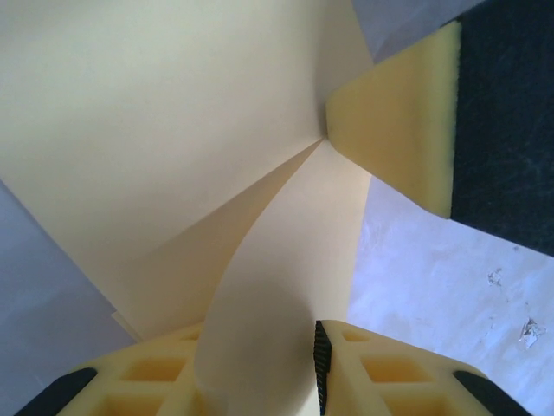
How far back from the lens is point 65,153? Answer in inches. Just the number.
2.9
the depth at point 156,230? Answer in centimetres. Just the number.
8.3
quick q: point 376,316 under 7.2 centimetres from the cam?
No
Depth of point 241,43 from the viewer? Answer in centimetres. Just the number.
8.4
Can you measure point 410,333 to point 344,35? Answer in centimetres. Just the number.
10.1
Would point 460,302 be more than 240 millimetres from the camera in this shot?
No
